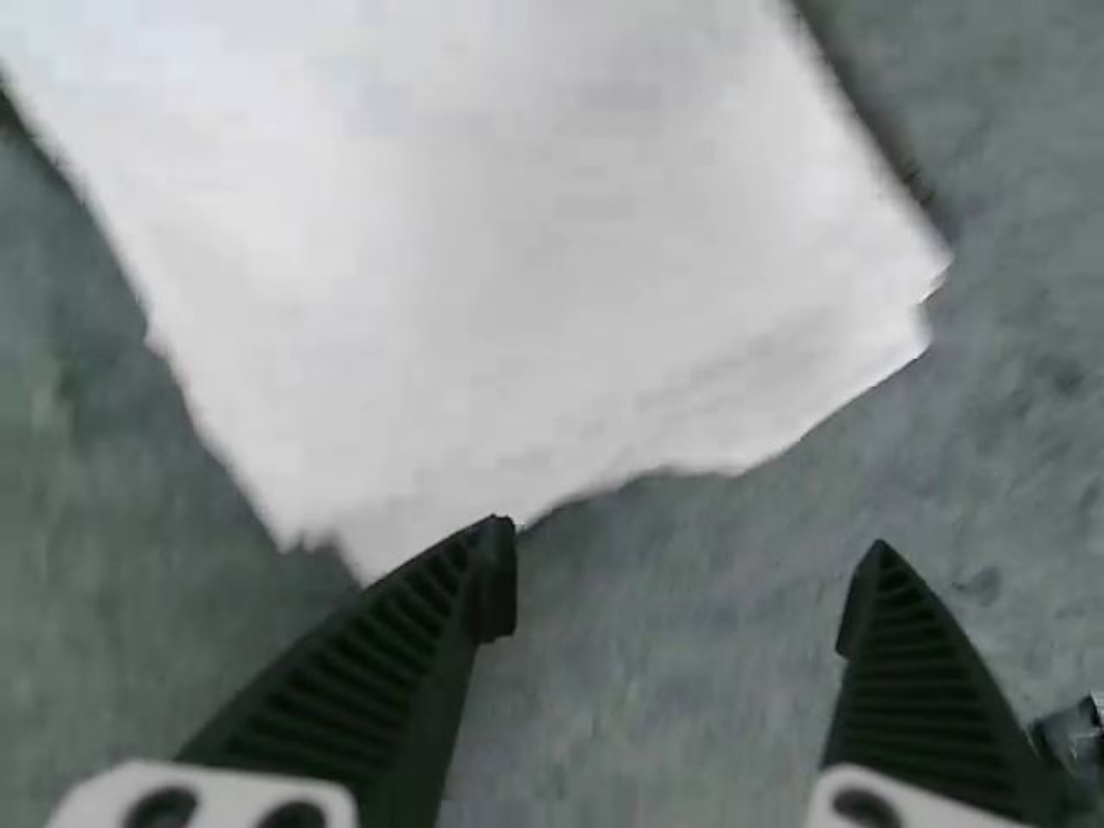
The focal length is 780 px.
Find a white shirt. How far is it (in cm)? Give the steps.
Location: (501, 240)
Opposite edges: (133, 290), (934, 290)
Size in the image = 934 - 133 = 801 px
Real size: about 22.9 cm
Distance from the camera = focal length * real size / size in the image = 780 * 22.9 / 801 = 22.3 cm
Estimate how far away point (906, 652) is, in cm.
9.4
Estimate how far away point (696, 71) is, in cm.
22.4
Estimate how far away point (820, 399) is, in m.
0.235
